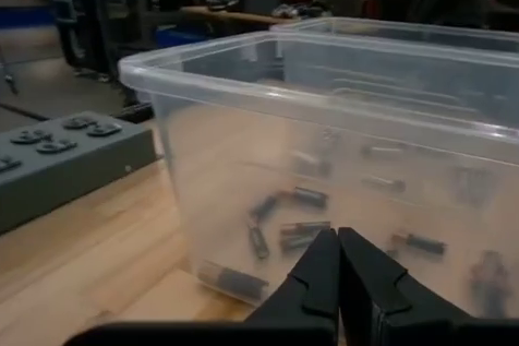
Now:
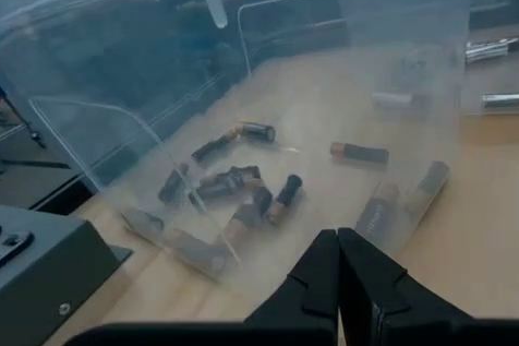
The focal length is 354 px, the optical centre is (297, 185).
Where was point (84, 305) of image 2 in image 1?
[136, 171]
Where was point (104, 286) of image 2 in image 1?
[147, 167]
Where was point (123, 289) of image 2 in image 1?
[159, 170]
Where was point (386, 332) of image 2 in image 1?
on the gripper
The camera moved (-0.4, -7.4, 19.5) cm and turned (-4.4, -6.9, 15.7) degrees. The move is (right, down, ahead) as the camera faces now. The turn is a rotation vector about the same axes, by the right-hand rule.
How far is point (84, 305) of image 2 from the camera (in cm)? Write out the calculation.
In image 1: (136, 171)
Lens distortion: small
Without the rotation = (136, 171) rotated by (4.4, 6.9, -15.7) degrees = (183, 182)
Shift in y = 182 - 305 = -123 px
Pixels from centre = 182 - 185 = -3 px
Depth = (focal length * move down - pixels from centre * move ahead) / shift = (354 * (-7.4) - (-3) * 19.5) / (-123) = (-2619.6 - (-58.5)) / (-123) = -2561.1 / (-123) = 20.8 cm
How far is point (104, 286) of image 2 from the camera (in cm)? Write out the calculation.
In image 1: (147, 167)
Lens distortion: small
Without the rotation = (147, 167) rotated by (4.4, 6.9, -15.7) degrees = (191, 175)
Shift in y = 175 - 286 = -111 px
Pixels from centre = 175 - 185 = -10 px
Depth = (focal length * move down - pixels from centre * move ahead) / shift = (354 * (-7.4) - (-10) * 19.5) / (-111) = (-2619.6 - (-195)) / (-111) = -2424.6 / (-111) = 21.8 cm
